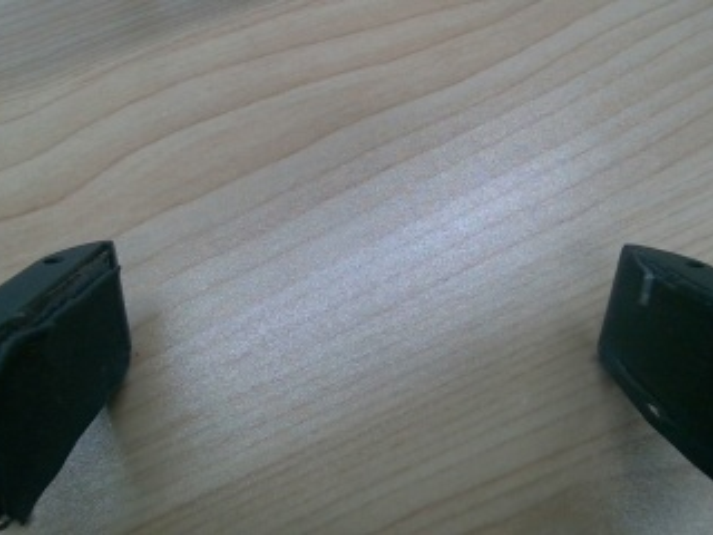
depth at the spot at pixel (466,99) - 5 inches
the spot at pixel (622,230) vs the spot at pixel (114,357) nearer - The spot at pixel (114,357)
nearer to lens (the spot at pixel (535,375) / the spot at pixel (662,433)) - The spot at pixel (662,433)
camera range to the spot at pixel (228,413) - 4 inches
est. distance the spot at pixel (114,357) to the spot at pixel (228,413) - 1 inch
